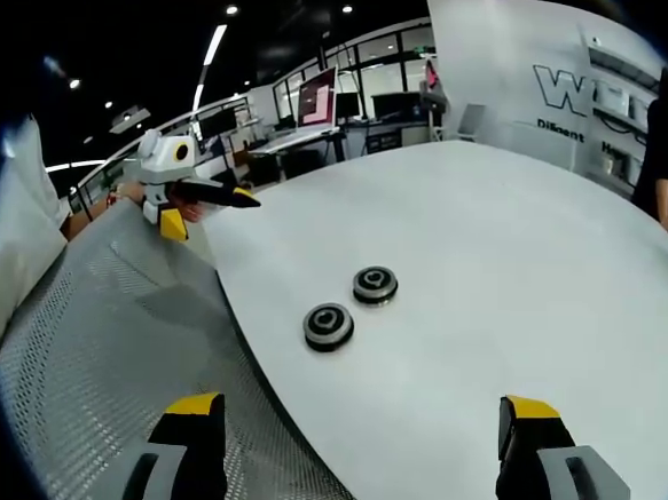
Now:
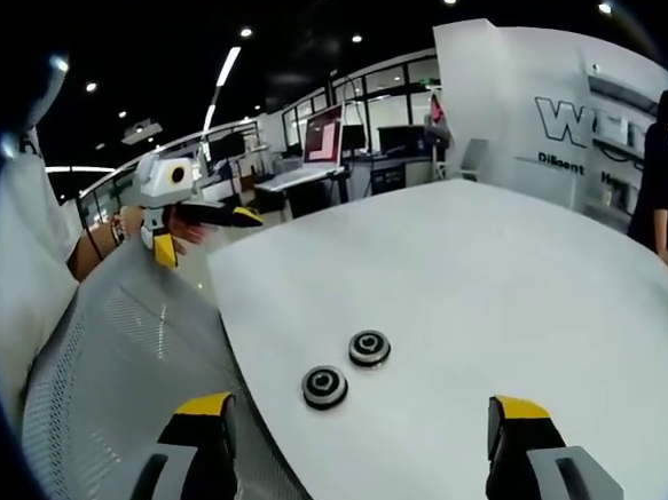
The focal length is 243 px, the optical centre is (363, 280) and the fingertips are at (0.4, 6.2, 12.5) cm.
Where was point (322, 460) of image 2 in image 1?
[327, 410]
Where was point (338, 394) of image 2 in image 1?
[342, 332]
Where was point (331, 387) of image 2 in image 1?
[335, 324]
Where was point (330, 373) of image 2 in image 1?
[334, 310]
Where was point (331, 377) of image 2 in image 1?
[335, 314]
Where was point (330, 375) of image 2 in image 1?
[334, 312]
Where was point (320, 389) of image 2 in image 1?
[323, 327]
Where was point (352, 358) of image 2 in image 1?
[356, 295]
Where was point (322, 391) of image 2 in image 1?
[325, 330]
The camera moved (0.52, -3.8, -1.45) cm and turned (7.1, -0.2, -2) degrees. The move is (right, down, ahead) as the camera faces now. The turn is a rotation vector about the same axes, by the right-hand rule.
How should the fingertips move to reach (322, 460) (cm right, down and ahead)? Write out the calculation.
Match in image 1: (327, 410)
Lens distortion: too large to triangulate
Depth by eye ≈ 16.1 cm
Right of the camera ≈ -3.4 cm
Down from the camera ≈ 15.2 cm
From the fingertips = (right, down, depth) - fingertips = (-3.4, 15.2, 16.1) - (0.4, 6.2, 12.5) = (-3.8, 9.0, 3.6) cm
If I closed now, would that point be between the fingertips? no
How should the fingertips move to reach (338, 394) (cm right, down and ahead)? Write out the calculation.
Match in image 1: (342, 332)
Lens distortion: too large to triangulate
Depth by eye ≈ 20.1 cm
Right of the camera ≈ -2.3 cm
Down from the camera ≈ 10.3 cm
From the fingertips = (right, down, depth) - fingertips = (-2.3, 10.3, 20.1) - (0.4, 6.2, 12.5) = (-2.7, 4.1, 7.6) cm
If I closed now, would that point be between the fingertips? no
